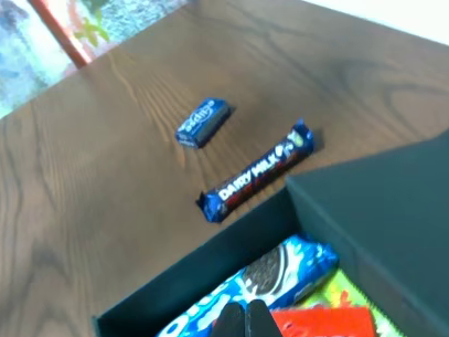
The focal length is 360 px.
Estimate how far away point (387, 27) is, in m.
0.504
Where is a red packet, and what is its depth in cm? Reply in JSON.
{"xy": [327, 333], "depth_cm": 23.1}
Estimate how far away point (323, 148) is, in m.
0.401
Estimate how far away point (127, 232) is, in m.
0.427
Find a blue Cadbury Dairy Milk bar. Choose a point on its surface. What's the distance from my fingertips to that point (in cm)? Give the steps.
Where the fingertips would meet: at (238, 328), depth ~ 9.5 cm
Blue Cadbury Dairy Milk bar: at (194, 133), depth ~ 46.4 cm
Ahead = object depth - fingertip depth = 46.4 - 9.5 = 36.9 cm
Right of the fingertips ~ -5.8 cm
Down from the fingertips ~ -11.7 cm
Distance = sqrt(ahead**2 + right**2 + down**2) = sqrt(36.9**2 + (-5.8)**2 + (-11.7)**2) = 39.1 cm
